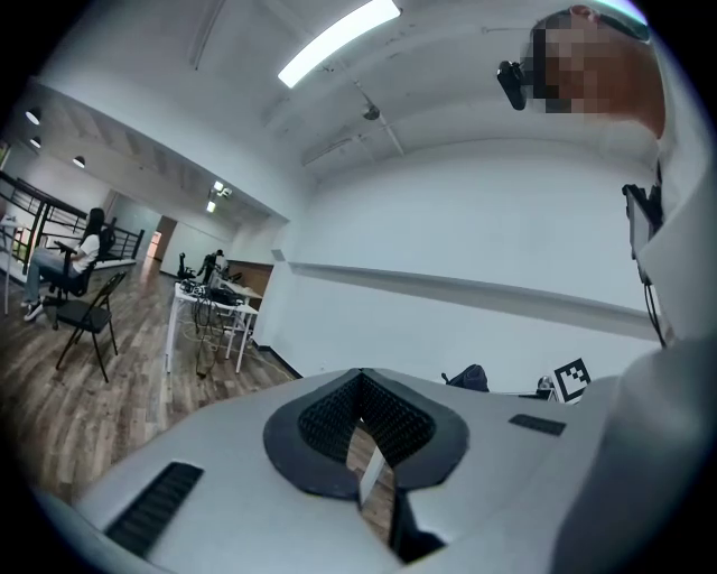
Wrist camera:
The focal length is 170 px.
How much farther into the scene does pixel x=365, y=161 lie than the cloth seen at x=467, y=377?
Answer: 1.91 metres.
How much farther into the scene does pixel x=215, y=215 lie than pixel x=306, y=215?
Answer: 1.52 metres.
Depth to pixel x=266, y=343, please.
Answer: 2.41 metres.
How far is pixel x=365, y=161 located from the cloth seen at x=467, y=377?
Answer: 2.72 metres.
How far would I have to move to get from pixel x=215, y=215 to pixel x=374, y=129 in a straight line?
Answer: 5.43 metres.
